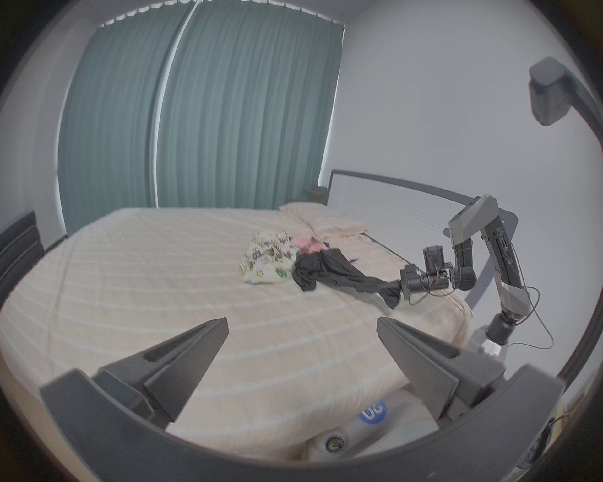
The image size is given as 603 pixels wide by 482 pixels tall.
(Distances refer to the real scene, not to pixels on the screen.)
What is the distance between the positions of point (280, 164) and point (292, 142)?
0.891 ft

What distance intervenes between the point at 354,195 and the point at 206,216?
1.141 metres

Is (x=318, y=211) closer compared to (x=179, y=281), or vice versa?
(x=179, y=281)

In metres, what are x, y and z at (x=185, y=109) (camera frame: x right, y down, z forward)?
(-1.100, -1.248, 1.074)

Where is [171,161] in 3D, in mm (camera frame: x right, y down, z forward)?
(-1275, -779, 1238)

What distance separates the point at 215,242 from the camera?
2.484ft

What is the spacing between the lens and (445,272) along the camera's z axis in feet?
1.146

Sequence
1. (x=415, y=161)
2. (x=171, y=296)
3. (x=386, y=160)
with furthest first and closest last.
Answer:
(x=386, y=160) → (x=415, y=161) → (x=171, y=296)

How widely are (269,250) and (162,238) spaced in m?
0.596

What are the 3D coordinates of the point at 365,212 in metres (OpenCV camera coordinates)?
(0.476, -0.209, 1.139)

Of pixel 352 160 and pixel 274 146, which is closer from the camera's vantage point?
pixel 352 160

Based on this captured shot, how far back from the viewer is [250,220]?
44.40 inches

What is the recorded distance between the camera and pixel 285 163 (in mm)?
1691

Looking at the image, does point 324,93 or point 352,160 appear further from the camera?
point 324,93

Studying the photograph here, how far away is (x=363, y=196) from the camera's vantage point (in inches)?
45.61

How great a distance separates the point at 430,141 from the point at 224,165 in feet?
5.554

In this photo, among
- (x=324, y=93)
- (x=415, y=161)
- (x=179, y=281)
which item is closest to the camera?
(x=179, y=281)

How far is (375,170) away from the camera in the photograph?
3.489ft

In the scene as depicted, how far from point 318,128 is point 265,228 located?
140.4 cm

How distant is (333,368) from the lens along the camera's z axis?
30.6 centimetres

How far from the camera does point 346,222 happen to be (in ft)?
3.675

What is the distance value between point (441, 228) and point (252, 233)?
1000 millimetres

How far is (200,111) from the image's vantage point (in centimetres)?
113.7
